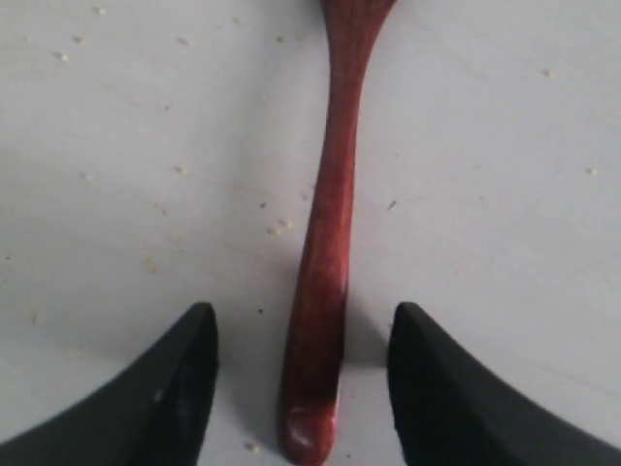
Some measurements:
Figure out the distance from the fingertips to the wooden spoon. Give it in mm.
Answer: 5
